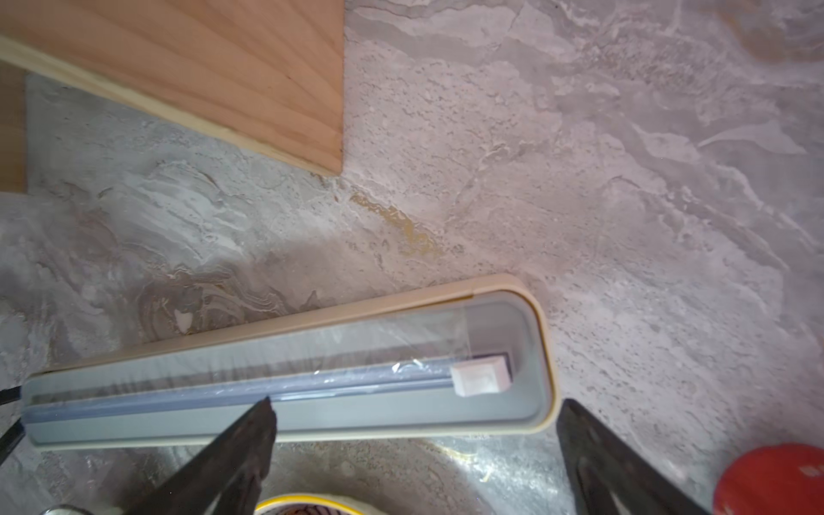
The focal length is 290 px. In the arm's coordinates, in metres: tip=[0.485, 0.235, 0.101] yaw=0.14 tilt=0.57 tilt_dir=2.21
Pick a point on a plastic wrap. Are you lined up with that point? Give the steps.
Plastic wrap: at (390, 352)
Where the gripper would land: (432, 386)
Error right in the picture: about -0.018 m
Error up in the picture: about 0.011 m
Picture right, in the arm's axes = (cos(yaw), sin(yaw)) = (cos(0.14), sin(0.14)) = (0.990, 0.140)
Picture up, in the arm's axes = (-sin(yaw), cos(yaw)) = (-0.140, 0.990)
Move = error right * picture right + error up * picture up = -0.018 * (0.990, 0.140) + 0.011 * (-0.140, 0.990) = (-0.019, 0.008) m
New position = tip + move = (0.485, 0.235) + (-0.019, 0.008) = (0.466, 0.243) m
Length of the move = sqrt((-0.019)^2 + 0.008^2) = 0.021 m
Lined up (within 0.02 m)? 0.021 >= 0.02, so no
